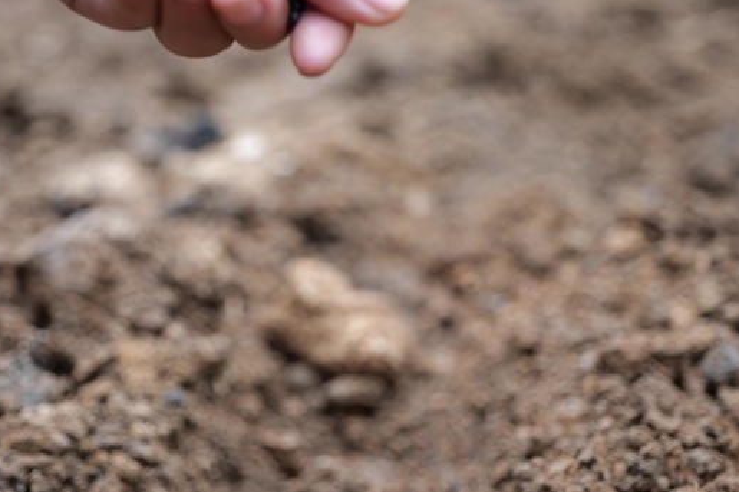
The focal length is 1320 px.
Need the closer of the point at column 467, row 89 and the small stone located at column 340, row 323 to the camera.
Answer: the small stone located at column 340, row 323
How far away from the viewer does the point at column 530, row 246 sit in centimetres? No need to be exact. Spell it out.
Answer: thirty-six centimetres
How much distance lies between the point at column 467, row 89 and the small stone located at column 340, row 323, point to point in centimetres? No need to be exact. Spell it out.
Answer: twelve centimetres
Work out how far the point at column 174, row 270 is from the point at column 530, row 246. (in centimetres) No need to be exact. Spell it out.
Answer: ten centimetres
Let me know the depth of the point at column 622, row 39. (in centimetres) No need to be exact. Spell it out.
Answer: forty-three centimetres
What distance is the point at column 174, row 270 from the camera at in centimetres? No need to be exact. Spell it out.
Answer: thirty-four centimetres
